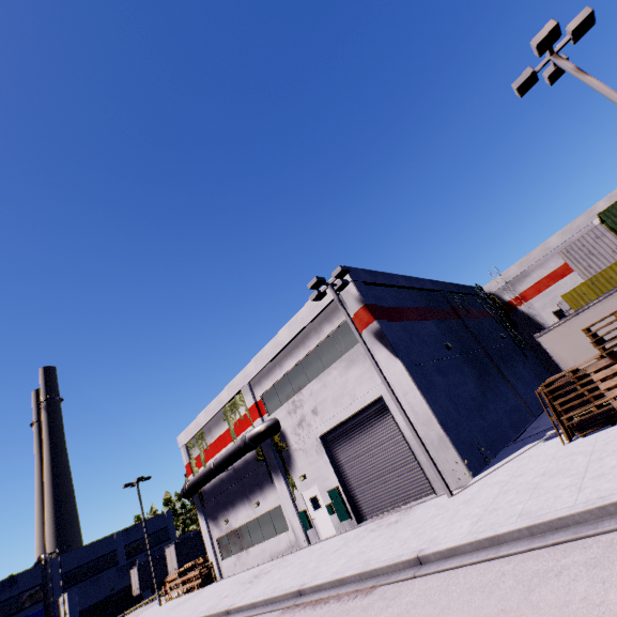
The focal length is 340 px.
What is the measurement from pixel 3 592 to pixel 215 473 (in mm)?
46154

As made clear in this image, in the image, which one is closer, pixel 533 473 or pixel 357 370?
pixel 533 473

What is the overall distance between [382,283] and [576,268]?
13.4 m

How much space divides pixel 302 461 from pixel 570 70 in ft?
68.0

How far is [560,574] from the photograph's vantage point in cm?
526

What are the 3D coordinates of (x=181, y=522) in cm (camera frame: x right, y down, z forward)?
(-2721, 4586, 7546)

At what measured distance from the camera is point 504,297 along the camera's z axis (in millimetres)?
32460

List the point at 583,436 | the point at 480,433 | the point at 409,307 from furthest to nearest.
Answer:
the point at 409,307 > the point at 480,433 > the point at 583,436

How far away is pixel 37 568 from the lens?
48.9m

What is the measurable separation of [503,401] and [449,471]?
8.49 m

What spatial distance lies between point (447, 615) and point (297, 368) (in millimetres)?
15247

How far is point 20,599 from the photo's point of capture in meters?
46.5

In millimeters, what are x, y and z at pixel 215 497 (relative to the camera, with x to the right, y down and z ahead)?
(-7065, 14426, 26714)

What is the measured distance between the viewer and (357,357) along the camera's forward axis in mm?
17486

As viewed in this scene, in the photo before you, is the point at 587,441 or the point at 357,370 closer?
the point at 587,441

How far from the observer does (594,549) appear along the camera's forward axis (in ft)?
17.8

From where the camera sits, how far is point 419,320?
794 inches

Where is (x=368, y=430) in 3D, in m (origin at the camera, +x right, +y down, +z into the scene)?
(3.02, 6.13, 17.37)

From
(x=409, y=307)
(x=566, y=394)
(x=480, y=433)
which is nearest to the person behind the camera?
(x=566, y=394)

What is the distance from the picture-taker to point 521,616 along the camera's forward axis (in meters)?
4.85

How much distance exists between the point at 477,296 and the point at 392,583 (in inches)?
1096

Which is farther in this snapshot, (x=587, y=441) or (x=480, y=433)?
(x=480, y=433)

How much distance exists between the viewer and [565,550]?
584cm
